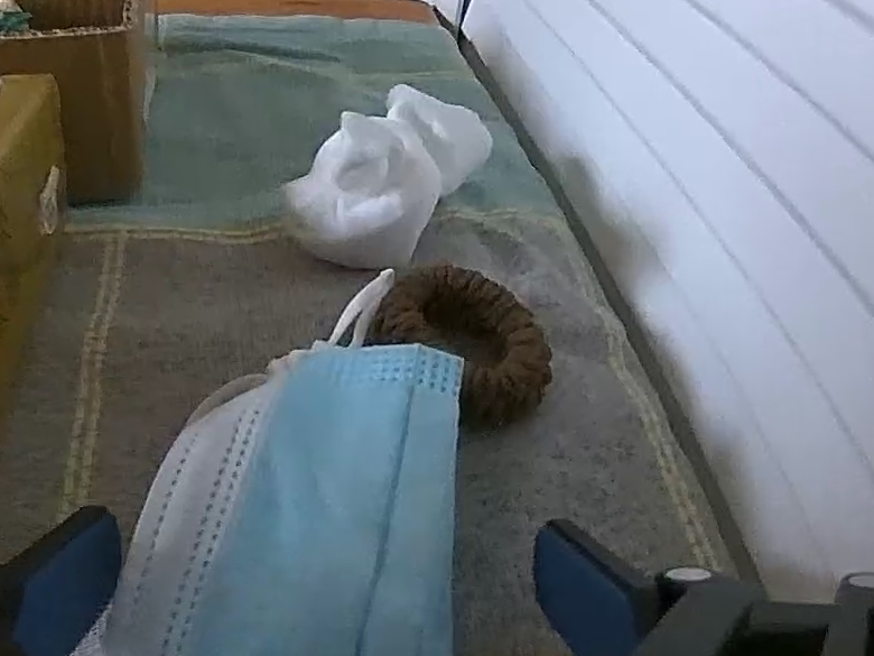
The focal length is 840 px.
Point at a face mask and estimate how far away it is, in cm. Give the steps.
Pixel: (285, 589)
Endpoints: (145, 506), (453, 515)
Size in pixels = sqrt((453 - 145)**2 + (515 - 506)**2) = 308 px
True size ~ 5.4 cm
Depth = focal length * true size / size in pixels = 840 * 5.4 / 308 = 14.7 cm
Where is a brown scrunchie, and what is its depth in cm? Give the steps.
Pixel: (440, 305)
Endpoints: (397, 280), (539, 401)
Size in pixels = sqrt((539 - 397)**2 + (401 - 280)**2) = 187 px
True size ~ 4.6 cm
Depth = focal length * true size / size in pixels = 840 * 4.6 / 187 = 20.7 cm
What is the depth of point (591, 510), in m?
0.188
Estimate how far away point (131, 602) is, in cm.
13.4
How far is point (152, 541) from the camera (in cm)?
13.8
